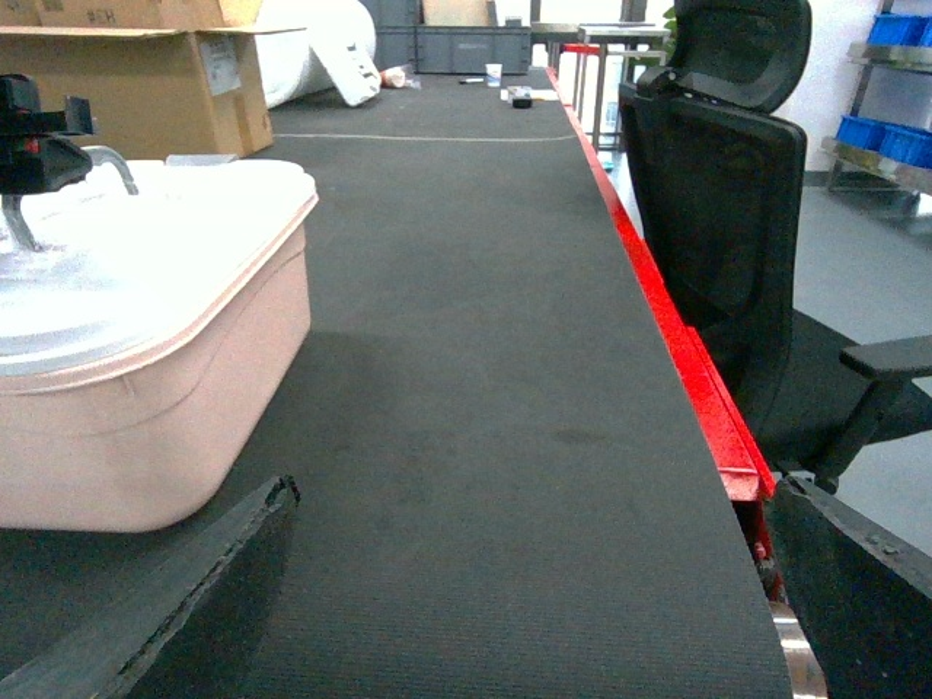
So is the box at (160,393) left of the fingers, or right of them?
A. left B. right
A. left
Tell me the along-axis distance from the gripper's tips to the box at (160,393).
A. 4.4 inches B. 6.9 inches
B. 6.9 inches
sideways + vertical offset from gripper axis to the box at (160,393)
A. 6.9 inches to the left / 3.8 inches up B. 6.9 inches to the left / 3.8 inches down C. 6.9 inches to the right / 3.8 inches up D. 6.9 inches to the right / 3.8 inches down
B. 6.9 inches to the left / 3.8 inches down
